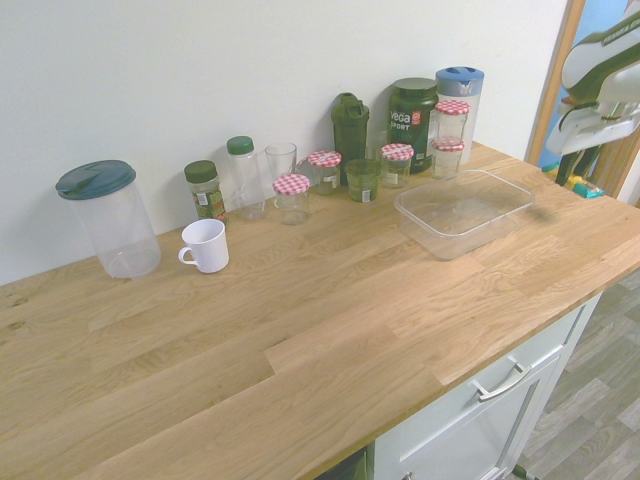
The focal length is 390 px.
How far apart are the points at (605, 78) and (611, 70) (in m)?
0.026
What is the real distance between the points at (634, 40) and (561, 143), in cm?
25.1
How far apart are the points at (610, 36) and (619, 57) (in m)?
0.041
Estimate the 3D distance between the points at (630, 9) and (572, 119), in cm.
17.6
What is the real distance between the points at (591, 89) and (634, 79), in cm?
5.5
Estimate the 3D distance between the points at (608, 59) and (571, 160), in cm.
29.2
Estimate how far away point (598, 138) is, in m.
0.757
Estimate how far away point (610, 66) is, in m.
0.538
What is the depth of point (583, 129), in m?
0.727
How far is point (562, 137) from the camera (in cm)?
72.7
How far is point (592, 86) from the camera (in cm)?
58.5
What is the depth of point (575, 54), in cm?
60.5
